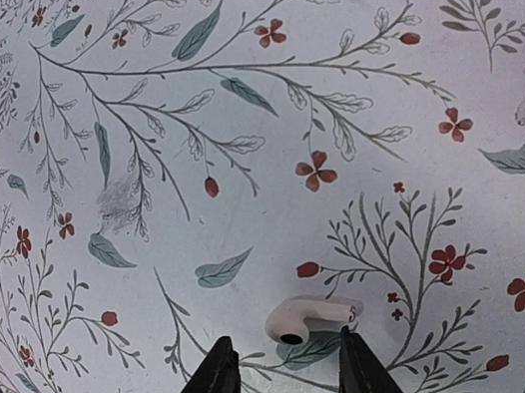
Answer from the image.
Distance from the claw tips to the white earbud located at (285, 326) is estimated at 13 millimetres.
